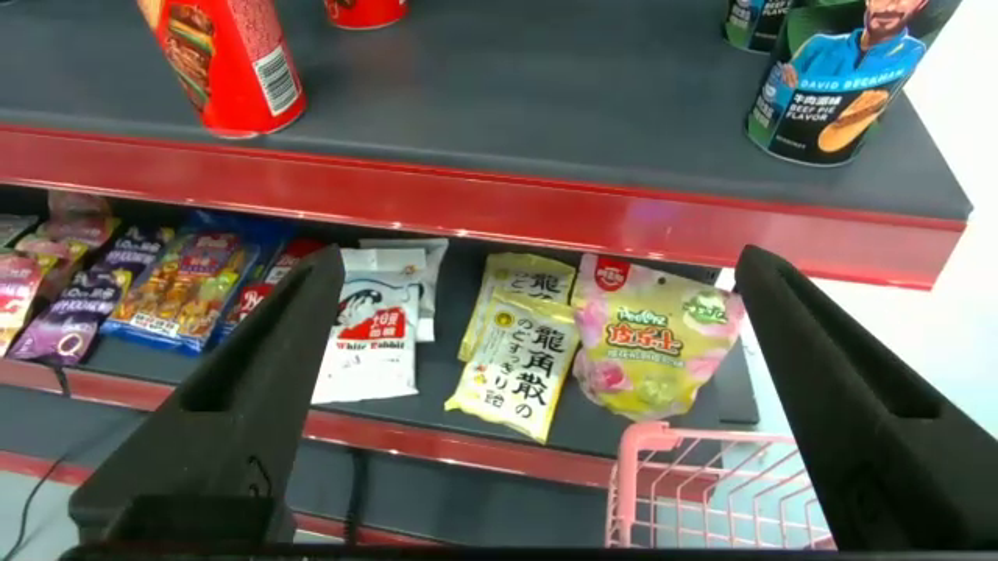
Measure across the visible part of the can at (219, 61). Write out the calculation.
Physical size ≈ 6.4 cm
Edge pixels: (177, 76), (283, 39)
Size in the image = √((283 - 177)² + (76 - 39)²) = 112 px
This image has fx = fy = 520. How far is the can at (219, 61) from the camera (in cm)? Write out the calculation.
Depth = focal length × physical size / size in the image = 520 × 6.4 / 112 = 29.7 cm
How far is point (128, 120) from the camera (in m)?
0.34
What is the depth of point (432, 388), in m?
0.67
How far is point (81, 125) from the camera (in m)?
0.34
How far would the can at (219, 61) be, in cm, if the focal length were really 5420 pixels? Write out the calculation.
Depth = focal length × physical size / size in the image = 5420 × 6.4 / 112 = 309.7 cm
